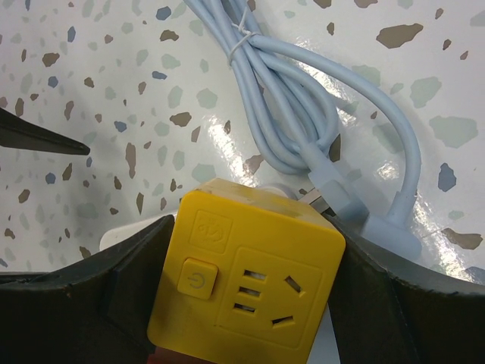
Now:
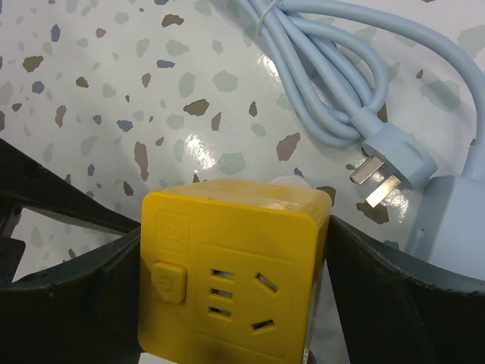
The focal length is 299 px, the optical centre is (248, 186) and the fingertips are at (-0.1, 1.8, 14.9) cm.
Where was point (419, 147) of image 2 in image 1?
[348, 187]
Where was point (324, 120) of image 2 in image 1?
[276, 150]
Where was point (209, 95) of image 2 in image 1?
[192, 109]
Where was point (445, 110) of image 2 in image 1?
[391, 151]
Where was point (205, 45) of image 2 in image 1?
[194, 62]
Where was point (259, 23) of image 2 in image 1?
[230, 55]
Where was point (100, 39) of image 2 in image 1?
[107, 44]
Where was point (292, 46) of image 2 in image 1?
[255, 80]
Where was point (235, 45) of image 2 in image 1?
[219, 66]
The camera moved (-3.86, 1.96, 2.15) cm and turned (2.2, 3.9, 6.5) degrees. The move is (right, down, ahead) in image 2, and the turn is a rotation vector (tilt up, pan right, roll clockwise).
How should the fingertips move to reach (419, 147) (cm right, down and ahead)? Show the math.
In image 1: (348, 187)
Lens distortion: small
Corrected for the turn = (348, 187) rotated by (-2.2, -3.9, -6.5) degrees = (326, 188)
Parallax in x = 326 − 419 = -93 px
Pixels from centre = 326 − 248 = 78 px
Depth = (focal length × move right − pixels from centre × move ahead) / parallax = (299 × (-3.86) − 78 × 2.15) / (-93) = (-1154.14 − 167.7) / (-93) = -1321.84 / (-93) = 14.2 cm
Right of the camera = (x − centre x) × depth / focal length = (419 − 248) × 14.2 / 299 = 8.1 cm
Down from the camera = (y − centre y) × depth / focal length = (147 − 186) × 14.2 / 299 = -1.9 cm
From the fingertips = (right, down, depth) − fingertips = (8.1, -1.9, 14.2) − (-0.1, 1.8, 14.9) = (8.2, -3.7, -0.7) cm
Is that point where the fingertips would close? no
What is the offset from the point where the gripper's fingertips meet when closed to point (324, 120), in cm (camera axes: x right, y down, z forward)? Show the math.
In image 1: (276, 150)
Lens distortion: small
Corrected for the turn = (276, 150) rotated by (-2.2, -3.9, -6.5) degrees = (252, 160)
Parallax in x = 252 − 324 = -72 px
Pixels from centre = 252 − 248 = 4 px
Depth = (focal length × move right − pixels from centre × move ahead) / parallax = (299 × (-3.86) − 4 × 2.15) / (-72) = (-1154.14 − 8.6) / (-72) = -1162.74 / (-72) = 16.1 cm
Right of the camera = (x − centre x) × depth / focal length = (324 − 248) × 16.1 / 299 = 4.1 cm
Down from the camera = (y − centre y) × depth / focal length = (120 − 186) × 16.1 / 299 = -3.6 cm
From the fingertips = (right, down, depth) − fingertips = (4.1, -3.6, 16.1) − (-0.1, 1.8, 14.9) = (4.2, -5.4, 1.2) cm
Is that point where the fingertips would close? no
